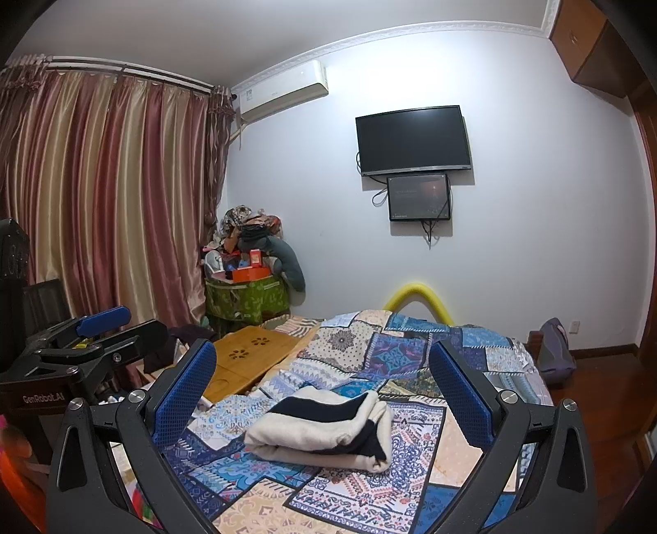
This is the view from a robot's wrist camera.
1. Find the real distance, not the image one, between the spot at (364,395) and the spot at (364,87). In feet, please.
6.3
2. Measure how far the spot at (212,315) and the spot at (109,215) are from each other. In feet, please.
3.7
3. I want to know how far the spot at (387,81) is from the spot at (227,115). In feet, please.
5.1
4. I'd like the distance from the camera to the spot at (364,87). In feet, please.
4.9
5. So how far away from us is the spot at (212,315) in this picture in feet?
6.3
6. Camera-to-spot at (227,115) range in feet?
6.7
